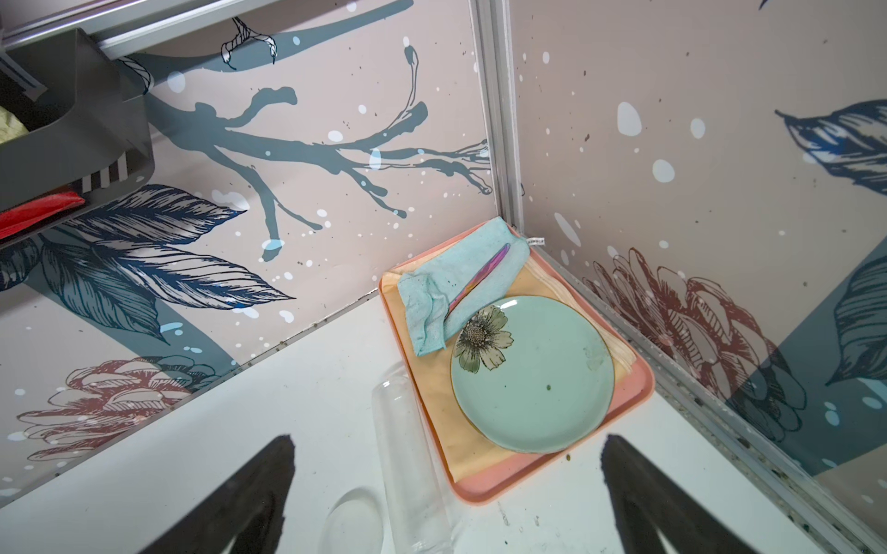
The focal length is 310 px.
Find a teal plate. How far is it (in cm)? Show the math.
Position in the image: (533, 379)
Opposite edges: (464, 413), (599, 334)
Size in pixels = √((599 − 464)² + (413 − 334)²) = 156 px
True size ≈ 19.4 cm
Distance = focal length × true size ÷ size in pixels = 310 × 19.4 ÷ 156 = 38.6 cm
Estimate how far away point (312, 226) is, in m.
0.497
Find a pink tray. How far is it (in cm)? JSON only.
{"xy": [504, 484], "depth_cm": 33.6}
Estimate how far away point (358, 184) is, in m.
0.494
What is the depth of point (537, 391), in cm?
38.2
